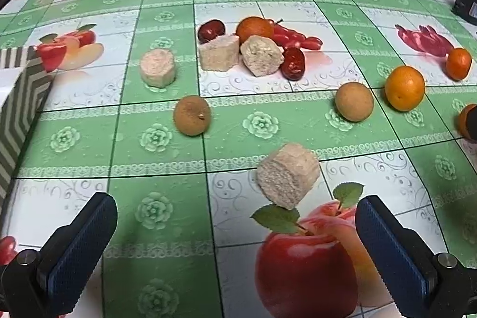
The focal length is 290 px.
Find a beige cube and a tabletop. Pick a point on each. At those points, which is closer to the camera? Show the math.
Beige cube: at (287, 175), depth ≈ 14.0 cm
Tabletop: at (130, 82), depth ≈ 21.6 cm
Comparison: 14.0 < 21.6
Closer: beige cube
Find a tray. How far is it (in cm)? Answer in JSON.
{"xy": [16, 113], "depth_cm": 15.3}
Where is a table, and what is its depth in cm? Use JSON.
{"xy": [153, 175], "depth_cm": 16.5}
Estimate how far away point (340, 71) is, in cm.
23.3
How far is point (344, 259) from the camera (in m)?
0.133
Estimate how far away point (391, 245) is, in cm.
7.8
